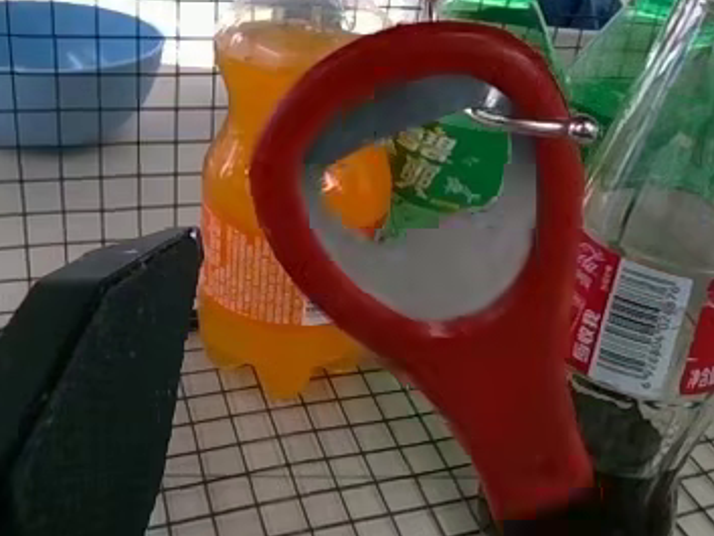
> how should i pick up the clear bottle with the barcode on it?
grip it gently around the middle and keep it upright so you don't crush it or tip it over.
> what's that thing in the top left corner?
it's a blue bowl.
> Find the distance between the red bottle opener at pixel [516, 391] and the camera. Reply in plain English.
In camera coordinates, the red bottle opener at pixel [516, 391] has a depth of 13.6 centimeters.
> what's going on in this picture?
a red loop-shaped tool with a metal insert is held up close to the camera, with several plastic drink bottles and a blue bowl behind it on a white surface with a dark grid.
